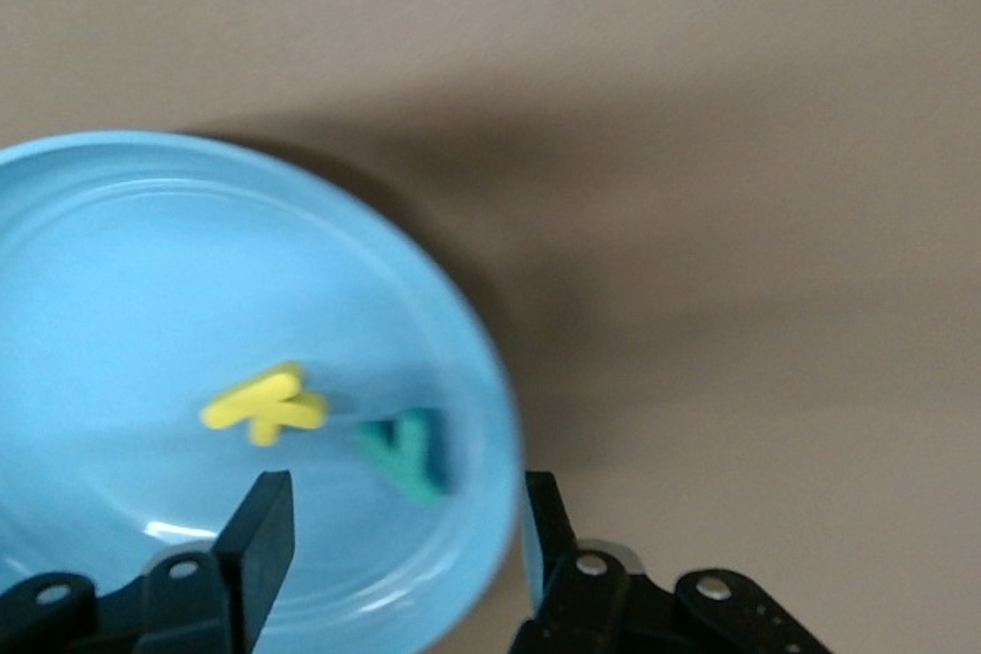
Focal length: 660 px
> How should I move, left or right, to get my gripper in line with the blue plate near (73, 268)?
left
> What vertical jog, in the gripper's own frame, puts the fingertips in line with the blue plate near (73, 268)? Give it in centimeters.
up 5.6 centimeters
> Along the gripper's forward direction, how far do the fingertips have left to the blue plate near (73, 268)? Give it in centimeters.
roughly 3.5 centimeters
